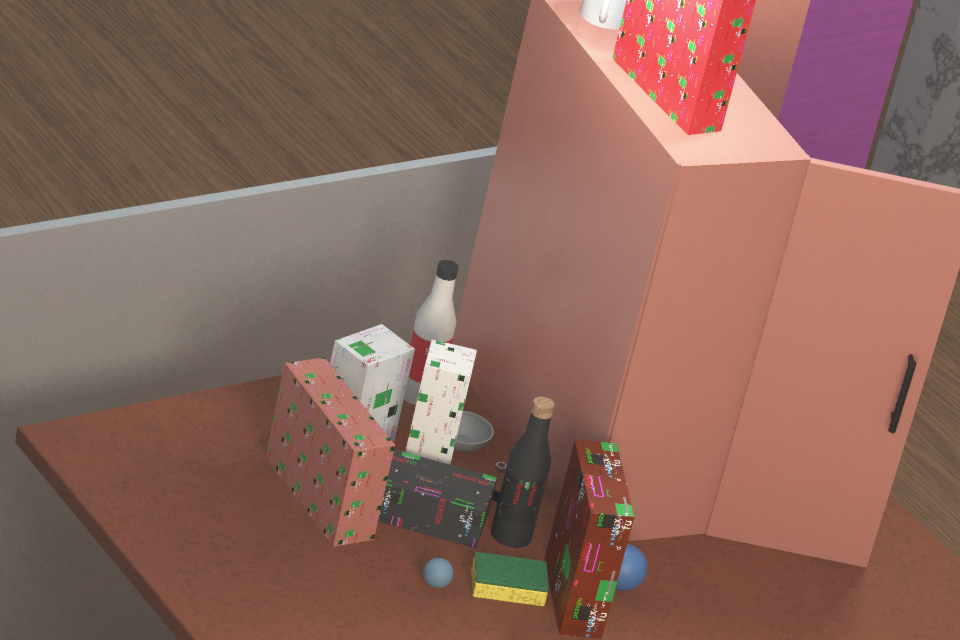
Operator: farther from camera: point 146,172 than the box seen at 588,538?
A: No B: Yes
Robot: B
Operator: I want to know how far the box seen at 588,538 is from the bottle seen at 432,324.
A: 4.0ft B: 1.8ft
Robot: B
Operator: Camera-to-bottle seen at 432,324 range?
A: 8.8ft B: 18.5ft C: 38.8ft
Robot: B
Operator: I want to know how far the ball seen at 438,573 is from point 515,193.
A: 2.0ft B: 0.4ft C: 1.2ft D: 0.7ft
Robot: A
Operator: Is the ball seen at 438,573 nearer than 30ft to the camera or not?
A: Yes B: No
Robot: A
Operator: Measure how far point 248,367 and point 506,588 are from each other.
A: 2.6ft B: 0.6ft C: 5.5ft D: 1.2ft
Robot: A
